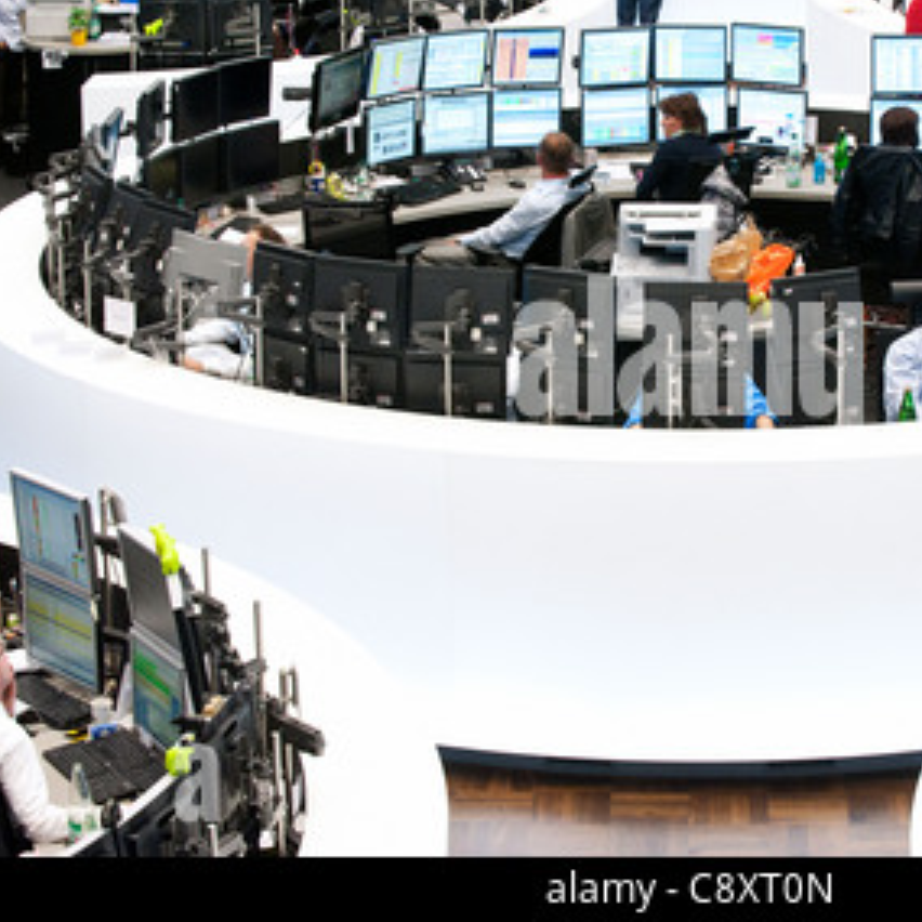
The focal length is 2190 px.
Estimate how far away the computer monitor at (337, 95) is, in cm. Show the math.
Edges: (367, 49), (311, 132)
True size ~ 40.6 cm
Size in the image = sqrt((367 - 311)**2 + (132 - 49)**2) = 100 px
Distance from the camera = focal length * true size / size in the image = 2190 * 40.6 / 100 = 889.1 cm
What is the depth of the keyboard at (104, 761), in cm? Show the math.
Edges: (65, 779), (163, 752)
True size ~ 21.4 cm
Size in the image = sqrt((163 - 65)**2 + (779 - 752)**2) = 102 px
Distance from the camera = focal length * true size / size in the image = 2190 * 21.4 / 102 = 459.5 cm
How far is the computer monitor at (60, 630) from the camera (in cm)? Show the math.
Edges: (24, 567), (95, 692)
True size ~ 32.7 cm
Size in the image = sqrt((95 - 24)**2 + (692 - 567)**2) = 144 px
Distance from the camera = focal length * true size / size in the image = 2190 * 32.7 / 144 = 497.3 cm
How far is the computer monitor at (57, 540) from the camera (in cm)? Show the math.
Edges: (11, 472), (94, 592)
True size ~ 32.4 cm
Size in the image = sqrt((94 - 11)**2 + (592 - 472)**2) = 146 px
Distance from the camera = focal length * true size / size in the image = 2190 * 32.4 / 146 = 486.0 cm
